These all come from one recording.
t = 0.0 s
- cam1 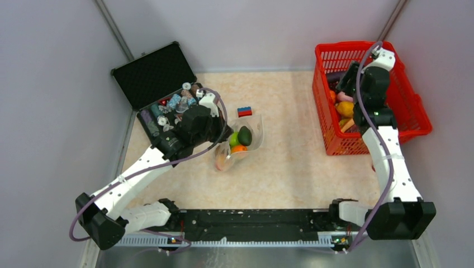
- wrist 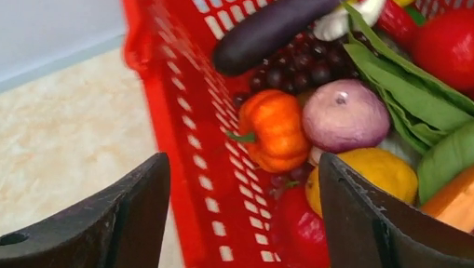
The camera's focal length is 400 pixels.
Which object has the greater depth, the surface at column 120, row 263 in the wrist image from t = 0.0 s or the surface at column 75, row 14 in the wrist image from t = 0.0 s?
It's the surface at column 75, row 14 in the wrist image from t = 0.0 s.
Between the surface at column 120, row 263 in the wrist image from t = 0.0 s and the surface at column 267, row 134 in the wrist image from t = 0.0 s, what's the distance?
Best guess: 12 in.
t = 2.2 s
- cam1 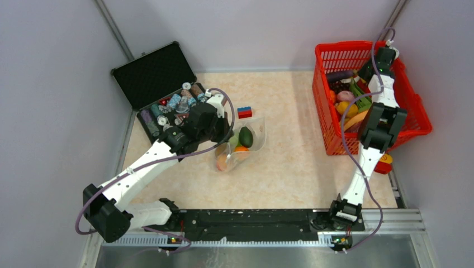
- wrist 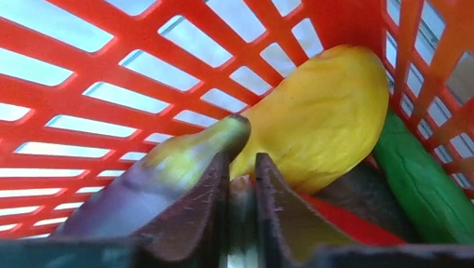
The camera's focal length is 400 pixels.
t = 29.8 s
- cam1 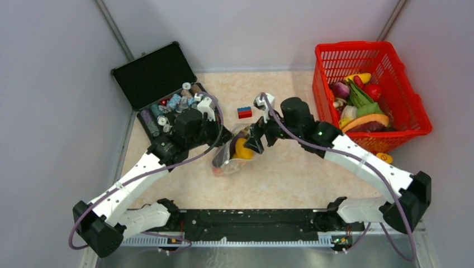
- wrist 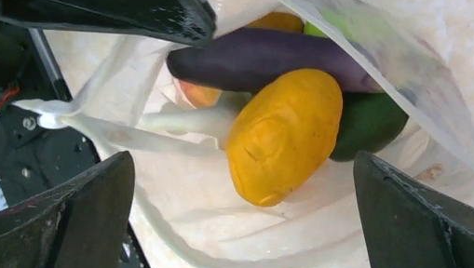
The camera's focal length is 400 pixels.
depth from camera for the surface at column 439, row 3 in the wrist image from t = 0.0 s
17 in from the camera.
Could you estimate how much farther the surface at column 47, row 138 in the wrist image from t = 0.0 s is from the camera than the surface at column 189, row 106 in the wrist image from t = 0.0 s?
About 10 in.
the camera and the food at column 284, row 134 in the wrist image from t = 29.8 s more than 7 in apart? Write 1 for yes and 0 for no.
1
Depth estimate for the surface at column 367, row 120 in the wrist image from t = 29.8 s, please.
I'd say 10 in.
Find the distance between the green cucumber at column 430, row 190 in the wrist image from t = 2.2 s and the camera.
Close to 7 in.
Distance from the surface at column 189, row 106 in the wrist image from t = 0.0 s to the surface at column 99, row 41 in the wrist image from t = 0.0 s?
That's roughly 14 in.
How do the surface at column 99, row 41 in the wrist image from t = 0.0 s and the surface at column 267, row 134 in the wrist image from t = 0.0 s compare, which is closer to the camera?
The closer one is the surface at column 267, row 134 in the wrist image from t = 0.0 s.
